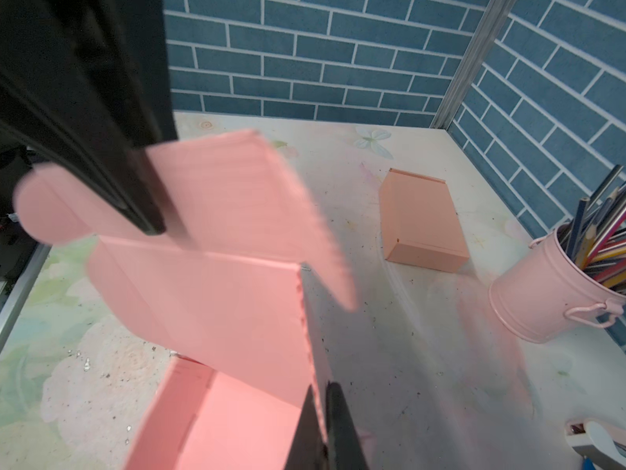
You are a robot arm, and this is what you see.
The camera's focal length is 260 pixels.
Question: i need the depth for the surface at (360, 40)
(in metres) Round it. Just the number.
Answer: 0.56

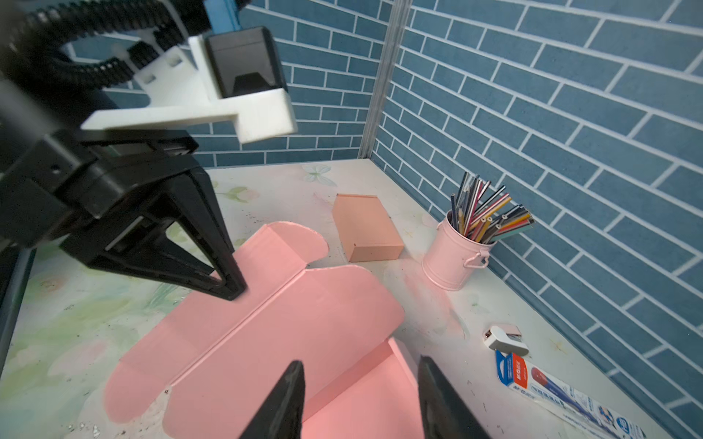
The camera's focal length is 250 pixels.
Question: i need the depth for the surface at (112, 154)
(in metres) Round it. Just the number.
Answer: 0.10

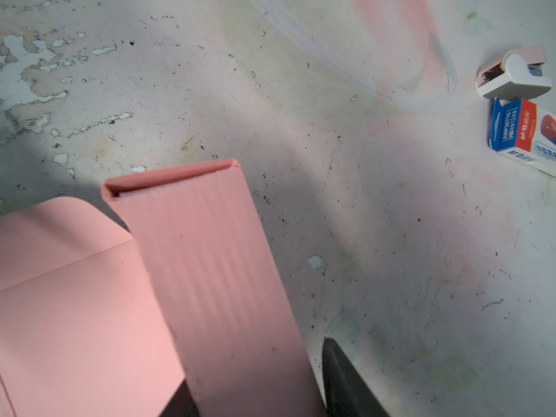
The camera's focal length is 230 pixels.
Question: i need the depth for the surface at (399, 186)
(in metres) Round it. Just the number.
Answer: 0.22

